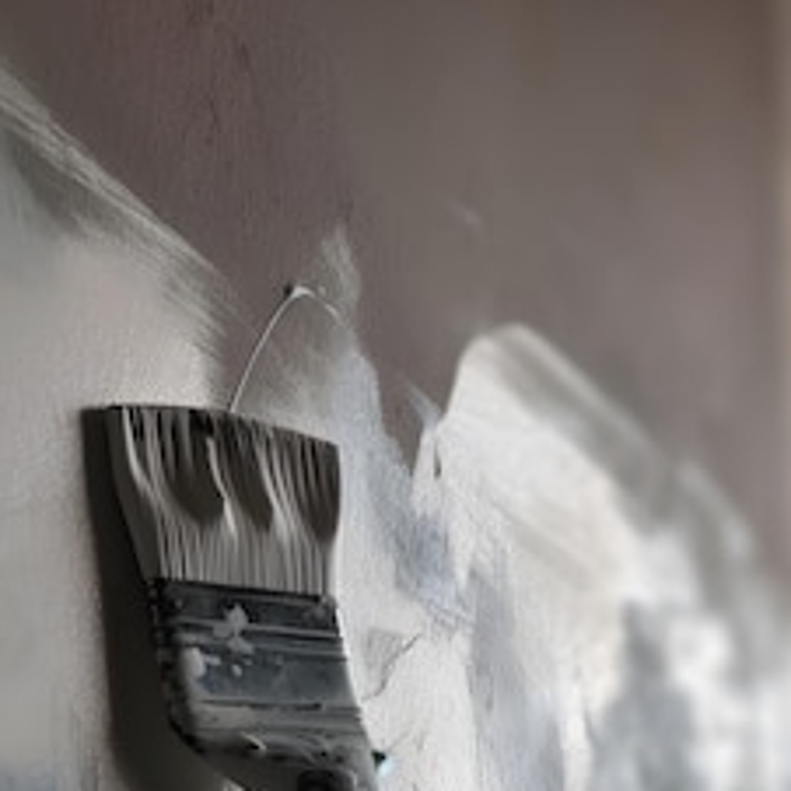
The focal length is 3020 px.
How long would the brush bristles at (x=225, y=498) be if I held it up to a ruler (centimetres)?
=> about 5.4 cm
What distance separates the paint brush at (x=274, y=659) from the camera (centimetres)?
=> about 69.7 cm
